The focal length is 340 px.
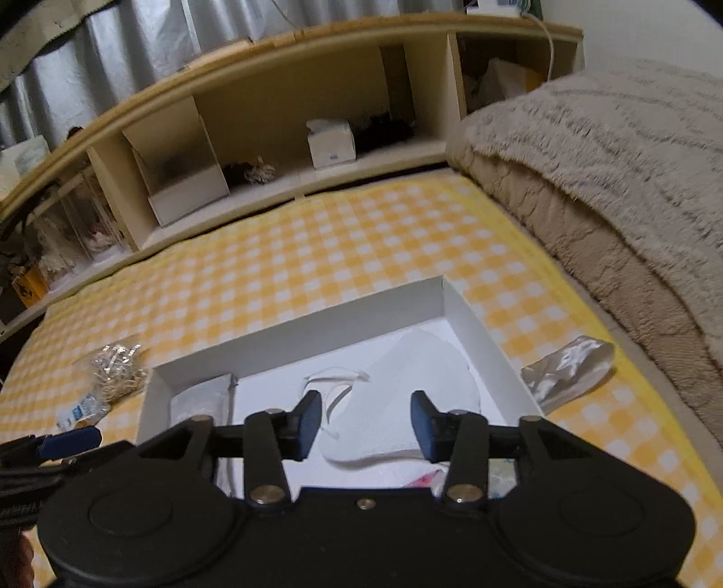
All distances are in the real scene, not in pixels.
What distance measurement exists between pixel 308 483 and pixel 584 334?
0.29 m

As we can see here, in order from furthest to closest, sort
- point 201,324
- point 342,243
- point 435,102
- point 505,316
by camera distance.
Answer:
point 435,102
point 342,243
point 201,324
point 505,316

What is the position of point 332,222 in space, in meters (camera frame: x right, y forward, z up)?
(-0.057, 0.502, 0.140)

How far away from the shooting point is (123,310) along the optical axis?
1.490ft

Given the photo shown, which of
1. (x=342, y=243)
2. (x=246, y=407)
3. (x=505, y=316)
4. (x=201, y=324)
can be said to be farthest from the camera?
(x=342, y=243)

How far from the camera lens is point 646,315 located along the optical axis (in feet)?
0.82

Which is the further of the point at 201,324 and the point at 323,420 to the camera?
the point at 201,324

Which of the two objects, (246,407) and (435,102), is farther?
(435,102)

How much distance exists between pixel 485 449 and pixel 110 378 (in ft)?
1.41

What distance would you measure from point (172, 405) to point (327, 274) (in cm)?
24.3

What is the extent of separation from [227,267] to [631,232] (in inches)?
20.70

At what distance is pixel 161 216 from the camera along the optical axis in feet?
1.97

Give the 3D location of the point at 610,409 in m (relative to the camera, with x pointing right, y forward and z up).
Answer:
(0.207, 0.226, -0.082)

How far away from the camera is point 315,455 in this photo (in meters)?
0.25

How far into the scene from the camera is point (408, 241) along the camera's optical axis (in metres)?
0.44

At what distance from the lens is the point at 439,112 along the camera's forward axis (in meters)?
0.62

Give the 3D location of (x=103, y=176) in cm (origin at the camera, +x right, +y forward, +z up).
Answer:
(-49.9, 44.3, 25.7)

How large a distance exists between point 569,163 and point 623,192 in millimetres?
75

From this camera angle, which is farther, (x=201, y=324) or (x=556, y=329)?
(x=201, y=324)

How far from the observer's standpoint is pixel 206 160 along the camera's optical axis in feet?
2.08

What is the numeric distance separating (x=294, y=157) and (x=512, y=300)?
637 mm

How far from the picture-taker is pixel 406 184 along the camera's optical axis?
1.809ft

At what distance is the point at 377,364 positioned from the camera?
0.31 meters
